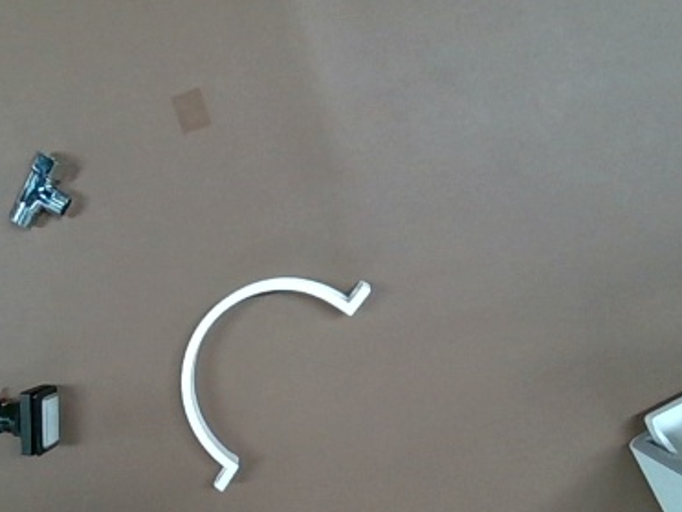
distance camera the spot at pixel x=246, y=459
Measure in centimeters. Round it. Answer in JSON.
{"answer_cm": 56}
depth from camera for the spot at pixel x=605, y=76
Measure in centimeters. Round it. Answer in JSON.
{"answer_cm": 58}
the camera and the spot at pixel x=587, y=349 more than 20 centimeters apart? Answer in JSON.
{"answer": true}
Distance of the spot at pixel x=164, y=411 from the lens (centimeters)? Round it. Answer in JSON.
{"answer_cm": 55}
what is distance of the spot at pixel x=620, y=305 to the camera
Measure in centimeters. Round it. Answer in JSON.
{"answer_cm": 58}
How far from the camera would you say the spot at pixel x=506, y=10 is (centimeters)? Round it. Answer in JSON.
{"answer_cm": 57}
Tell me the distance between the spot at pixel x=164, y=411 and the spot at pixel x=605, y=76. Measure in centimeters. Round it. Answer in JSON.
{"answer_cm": 43}
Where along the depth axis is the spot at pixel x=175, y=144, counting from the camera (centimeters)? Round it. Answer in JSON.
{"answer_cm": 55}
